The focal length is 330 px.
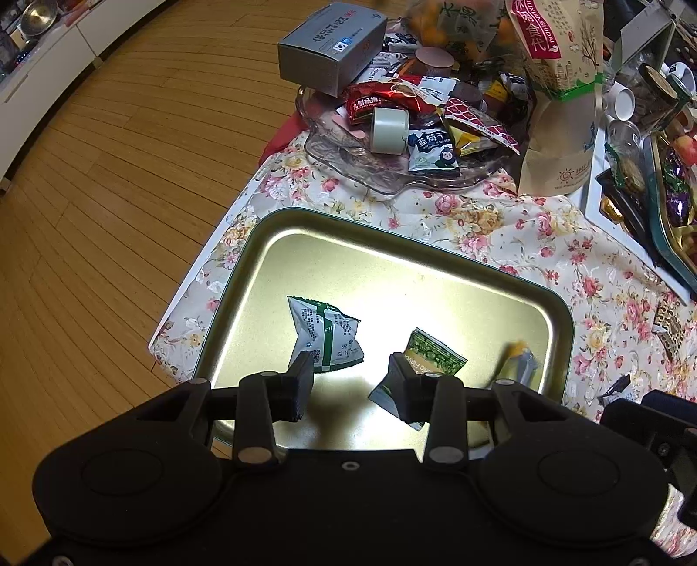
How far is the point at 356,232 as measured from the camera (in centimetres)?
29.1

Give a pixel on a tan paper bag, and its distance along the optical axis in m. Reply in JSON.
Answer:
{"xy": [561, 131], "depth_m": 0.247}

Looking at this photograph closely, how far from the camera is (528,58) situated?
0.206 m

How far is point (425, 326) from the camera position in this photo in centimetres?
27.8

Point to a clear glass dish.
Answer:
[348, 160]

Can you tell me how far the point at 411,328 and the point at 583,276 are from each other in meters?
0.207

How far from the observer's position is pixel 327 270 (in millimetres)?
292

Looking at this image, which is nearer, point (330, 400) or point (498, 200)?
point (330, 400)

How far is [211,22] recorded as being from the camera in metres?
0.926

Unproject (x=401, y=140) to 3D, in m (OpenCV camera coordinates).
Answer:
(0.047, -0.136, 0.285)

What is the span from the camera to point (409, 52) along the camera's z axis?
0.355 metres

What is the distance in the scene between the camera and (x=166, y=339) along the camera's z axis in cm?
27.7

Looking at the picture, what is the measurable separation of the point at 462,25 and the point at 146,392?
2.709ft

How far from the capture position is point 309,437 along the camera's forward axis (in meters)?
0.251

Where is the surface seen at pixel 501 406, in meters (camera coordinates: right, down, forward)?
(0.041, 0.034, 0.077)

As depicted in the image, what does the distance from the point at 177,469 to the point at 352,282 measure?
0.802ft

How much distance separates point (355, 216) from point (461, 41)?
272mm

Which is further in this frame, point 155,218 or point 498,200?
point 155,218

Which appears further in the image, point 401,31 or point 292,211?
point 401,31
